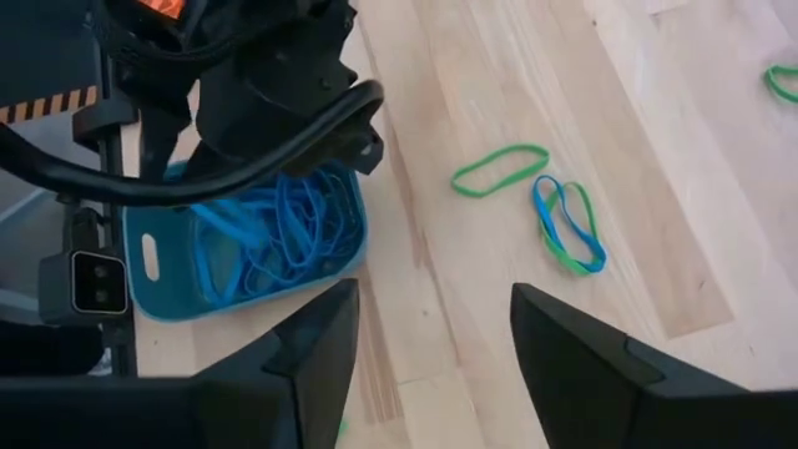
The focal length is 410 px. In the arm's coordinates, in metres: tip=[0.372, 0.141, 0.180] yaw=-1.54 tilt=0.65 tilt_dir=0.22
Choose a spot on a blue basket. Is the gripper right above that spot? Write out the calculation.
Blue basket: pixel (170, 298)
Going straight down, the gripper lands at: (451, 323)
Error right in the picture ≈ -0.186 m
Error up in the picture ≈ 0.015 m
Picture right, in the arm's axes = (cos(yaw), sin(yaw)) = (cos(-1.54), sin(-1.54)) = (0.031, -1.000)
Picture up, in the arm's axes = (-sin(yaw), cos(yaw)) = (1.000, 0.031)
Move = error right × picture right + error up × picture up = -0.186 × (0.031, -1.000) + 0.015 × (1.000, 0.031) = (0.009, 0.186) m
New position = tip + move = (0.372, 0.141) + (0.009, 0.186) = (0.381, 0.327) m
Length of the move = √(0.009² + 0.186²) = 0.186 m
Lined up (within 0.02 m)? 0.186 ≥ 0.02, so no
